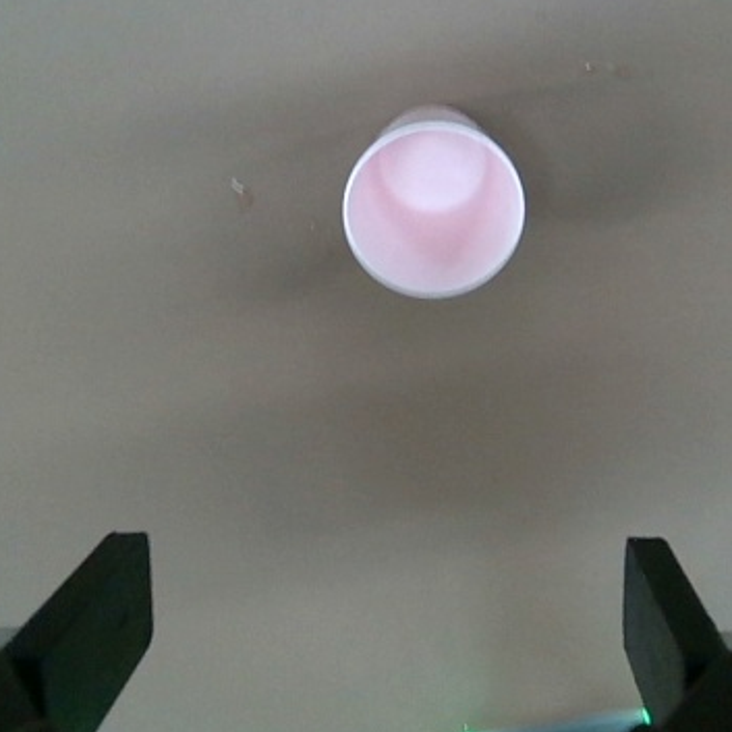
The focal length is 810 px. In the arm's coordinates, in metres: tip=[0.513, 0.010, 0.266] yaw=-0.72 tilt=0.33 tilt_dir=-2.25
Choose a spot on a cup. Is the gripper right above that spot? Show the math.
Cup: at (430, 206)
Where the gripper would land: (411, 164)
Error right in the image ~ 0.008 m
Error up in the image ~ -0.022 m
Image right, in the arm's axes = (cos(yaw), sin(yaw)) = (cos(-0.72), sin(-0.72)) = (0.752, -0.659)
Image up, in the arm's axes = (-sin(yaw), cos(yaw)) = (0.659, 0.752)
Move = error right * image right + error up * image up = 0.008 * (0.752, -0.659) + (-0.022) * (0.659, 0.752) = (-0.008, -0.022) m
Target = tip + move = (0.513, 0.010) + (-0.008, -0.022) = (0.505, -0.012) m
Length of the move = sqrt((-0.008)**2 + (-0.022)**2) = 0.023 m
Lined up (within 0.02 m)? 0.023 >= 0.02, so no
